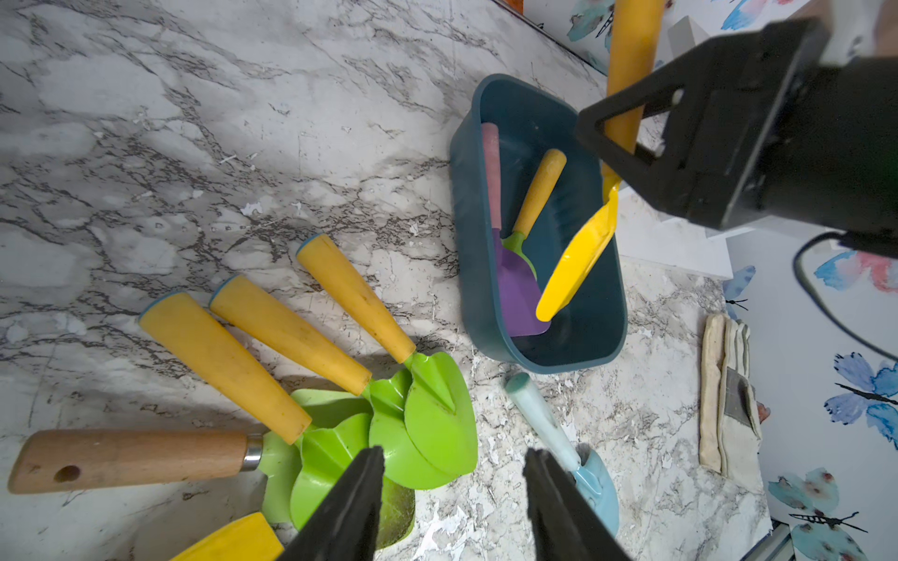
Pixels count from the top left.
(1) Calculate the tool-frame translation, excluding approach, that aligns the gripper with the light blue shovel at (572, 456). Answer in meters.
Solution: 0.114 meters to the right, 0.183 meters down.
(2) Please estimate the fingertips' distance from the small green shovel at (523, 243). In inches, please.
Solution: 10.7 inches.
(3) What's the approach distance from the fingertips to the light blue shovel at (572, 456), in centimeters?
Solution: 13.6 centimeters.
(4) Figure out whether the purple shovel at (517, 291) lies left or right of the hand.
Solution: Right.
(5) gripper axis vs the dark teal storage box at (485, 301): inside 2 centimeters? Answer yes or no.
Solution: No.
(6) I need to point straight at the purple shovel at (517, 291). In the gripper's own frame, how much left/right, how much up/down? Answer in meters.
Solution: 0.060 meters to the right, 0.048 meters down.
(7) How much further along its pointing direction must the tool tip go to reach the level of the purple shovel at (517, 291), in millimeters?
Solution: 197 millimeters.
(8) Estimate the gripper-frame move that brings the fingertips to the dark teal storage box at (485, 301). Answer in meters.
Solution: 0.025 meters to the right, 0.029 meters down, 0.144 meters forward.
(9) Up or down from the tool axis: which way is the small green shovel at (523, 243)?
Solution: Down.
